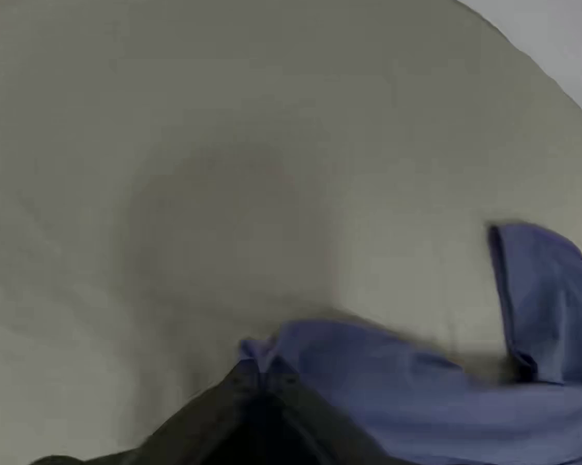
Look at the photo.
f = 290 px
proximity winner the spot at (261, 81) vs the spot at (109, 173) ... The spot at (109, 173)
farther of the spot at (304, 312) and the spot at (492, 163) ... The spot at (492, 163)
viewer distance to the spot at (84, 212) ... 14.0cm
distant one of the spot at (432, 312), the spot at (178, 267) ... The spot at (432, 312)
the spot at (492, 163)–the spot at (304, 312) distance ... 24.4cm
